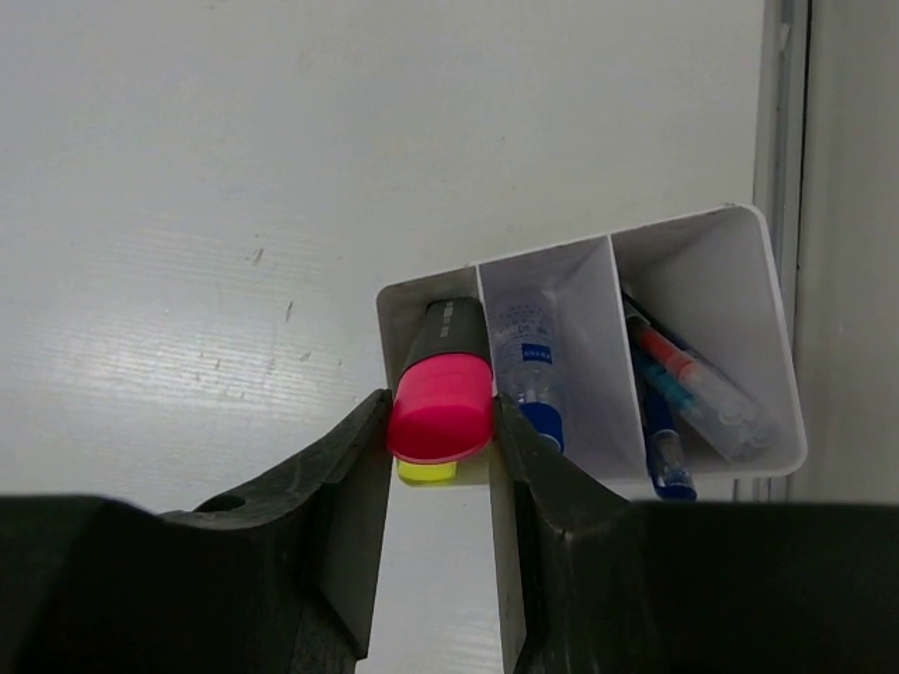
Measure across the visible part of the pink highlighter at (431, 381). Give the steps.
Actual span ≈ 2.5 cm
Edge pixels: (399, 381), (490, 381)
Span in the image = 490 - 399 = 91 px
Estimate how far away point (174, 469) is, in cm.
30.9
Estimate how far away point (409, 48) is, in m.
0.333
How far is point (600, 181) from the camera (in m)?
0.328
